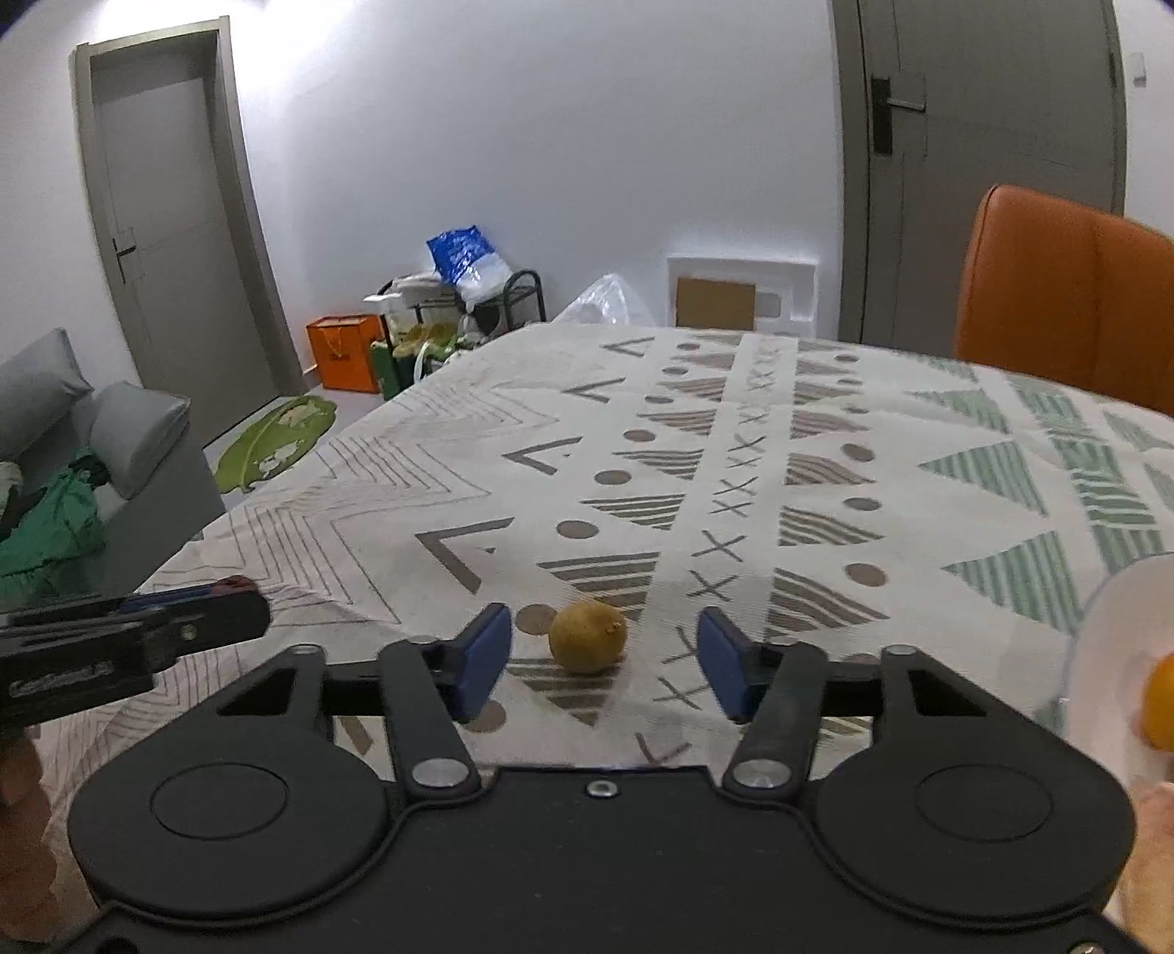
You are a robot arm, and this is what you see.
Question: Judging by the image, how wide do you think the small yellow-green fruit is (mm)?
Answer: Around 27 millimeters.

